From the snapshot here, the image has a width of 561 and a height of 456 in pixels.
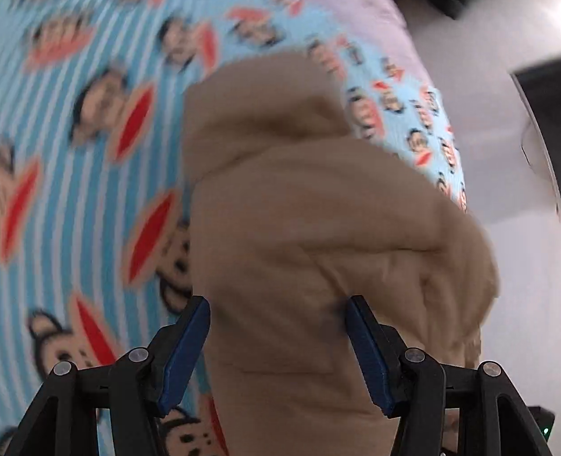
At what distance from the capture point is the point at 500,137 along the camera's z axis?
3.233 feet

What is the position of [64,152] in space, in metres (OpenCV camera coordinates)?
(-0.164, -0.058, 0.157)

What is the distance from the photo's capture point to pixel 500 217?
1.002 meters

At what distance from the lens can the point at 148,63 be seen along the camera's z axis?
20.8cm

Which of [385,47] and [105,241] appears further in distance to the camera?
[385,47]

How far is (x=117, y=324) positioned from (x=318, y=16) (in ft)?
1.845

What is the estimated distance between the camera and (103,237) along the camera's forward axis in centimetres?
16.8

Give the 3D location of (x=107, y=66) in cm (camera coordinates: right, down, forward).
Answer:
(-15.6, -14.7, 18.3)

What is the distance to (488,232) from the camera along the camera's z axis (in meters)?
1.052

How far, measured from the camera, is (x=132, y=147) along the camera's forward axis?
0.631 feet

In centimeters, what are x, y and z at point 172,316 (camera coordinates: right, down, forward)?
(-8.0, 6.6, 18.7)

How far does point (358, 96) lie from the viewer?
1.355 ft

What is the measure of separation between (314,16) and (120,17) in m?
0.353

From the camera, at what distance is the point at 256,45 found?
0.972 ft

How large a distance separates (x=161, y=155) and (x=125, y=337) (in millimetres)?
144

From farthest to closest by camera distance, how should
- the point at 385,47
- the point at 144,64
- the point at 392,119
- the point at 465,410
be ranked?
1. the point at 385,47
2. the point at 392,119
3. the point at 144,64
4. the point at 465,410

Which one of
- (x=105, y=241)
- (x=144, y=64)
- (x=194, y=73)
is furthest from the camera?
(x=194, y=73)

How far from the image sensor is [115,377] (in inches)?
2.39

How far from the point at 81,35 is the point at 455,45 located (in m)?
1.757

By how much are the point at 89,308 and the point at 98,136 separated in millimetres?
130

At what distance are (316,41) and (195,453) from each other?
1.795 feet

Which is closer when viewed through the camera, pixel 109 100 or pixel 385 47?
pixel 109 100

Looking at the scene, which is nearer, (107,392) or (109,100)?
(107,392)
